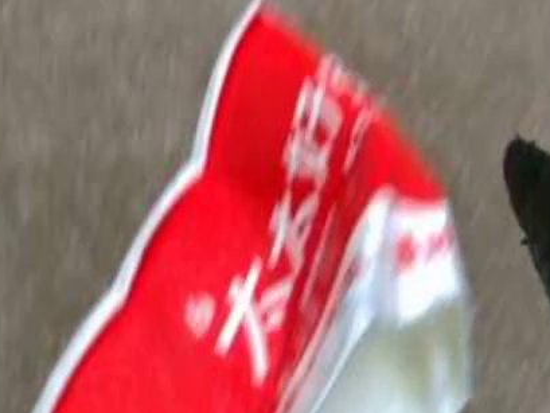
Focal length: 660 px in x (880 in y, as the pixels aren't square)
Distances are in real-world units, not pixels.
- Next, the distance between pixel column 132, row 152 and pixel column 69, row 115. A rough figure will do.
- 3 cm
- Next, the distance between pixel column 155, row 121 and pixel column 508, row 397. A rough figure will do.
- 14 cm
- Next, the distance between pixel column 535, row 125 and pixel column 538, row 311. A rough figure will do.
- 5 cm
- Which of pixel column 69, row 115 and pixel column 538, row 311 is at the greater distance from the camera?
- pixel column 69, row 115
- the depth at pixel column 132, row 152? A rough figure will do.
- 25 cm
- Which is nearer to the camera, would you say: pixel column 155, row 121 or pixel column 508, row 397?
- pixel column 508, row 397
